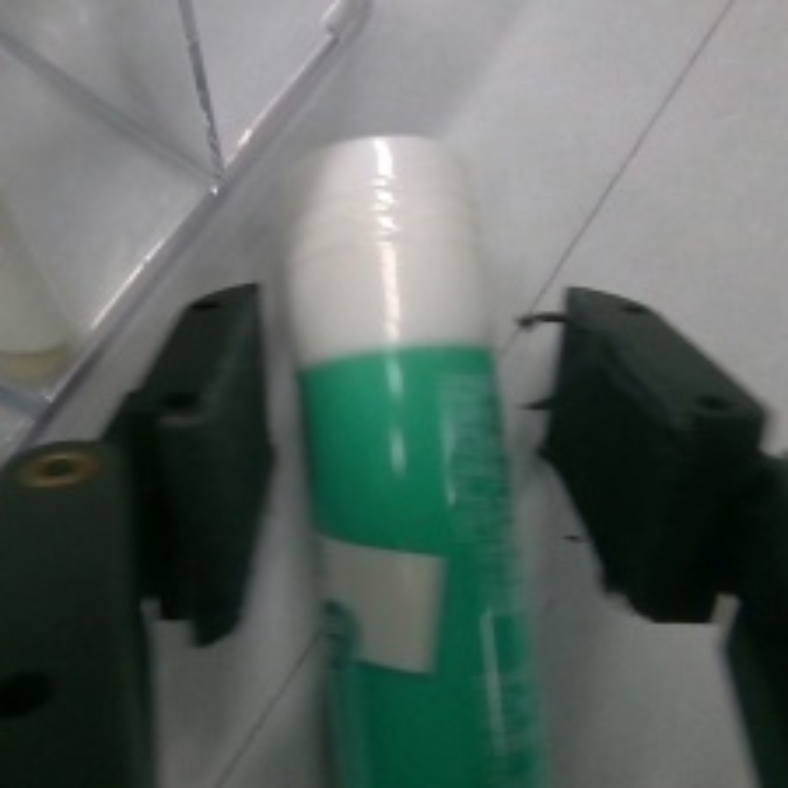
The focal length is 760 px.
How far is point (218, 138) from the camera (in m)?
0.113
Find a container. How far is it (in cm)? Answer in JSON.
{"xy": [145, 106], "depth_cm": 11.3}
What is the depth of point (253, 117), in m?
0.114
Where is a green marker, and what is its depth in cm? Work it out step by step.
Position in the image: (408, 527)
Endpoints: (310, 505), (509, 482)
Size in pixels = √((509 - 310)² + (505 - 482)²) = 200 px
Real size ≈ 2.3 cm
Distance = focal length × real size / size in pixels = 760 × 2.3 / 200 = 8.7 cm
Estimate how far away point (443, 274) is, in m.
0.092
